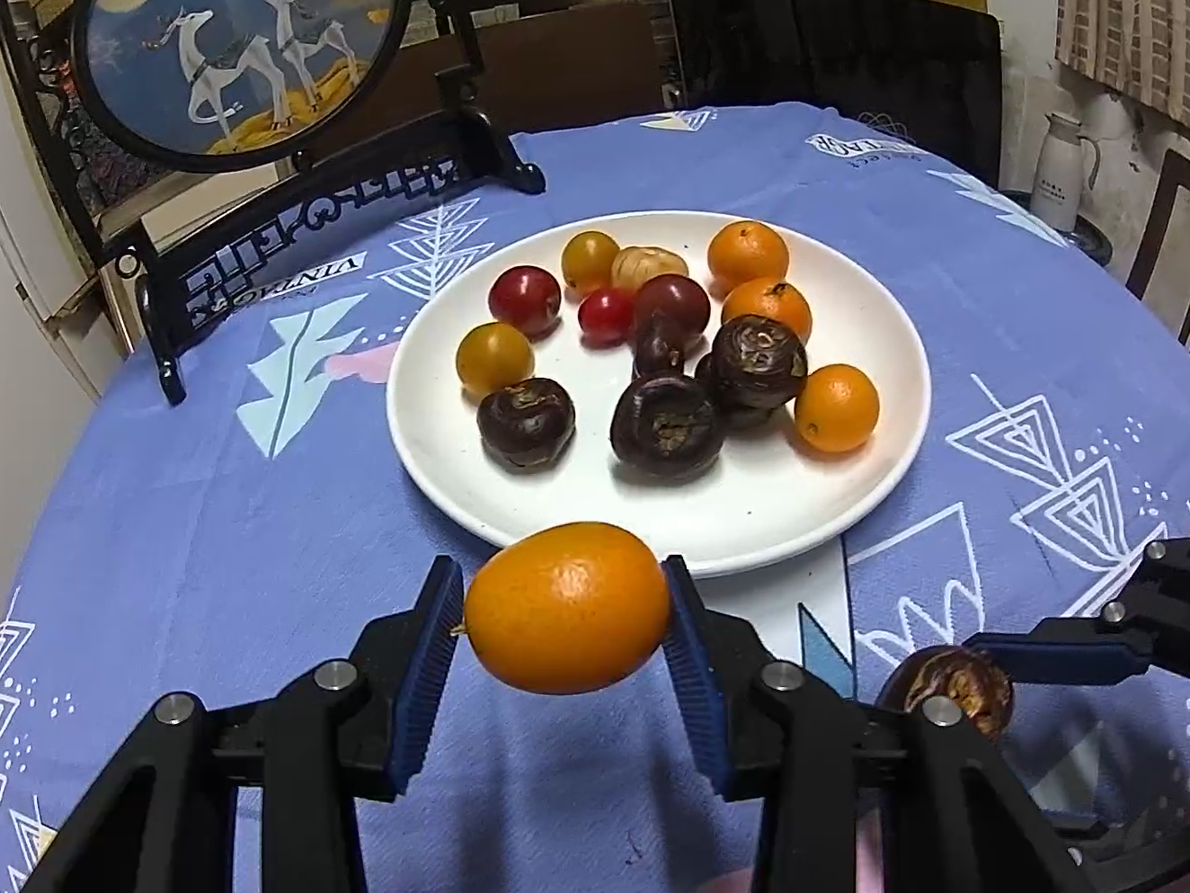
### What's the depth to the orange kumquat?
9.2 centimeters, roughly.

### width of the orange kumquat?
About 3.8 centimeters across.

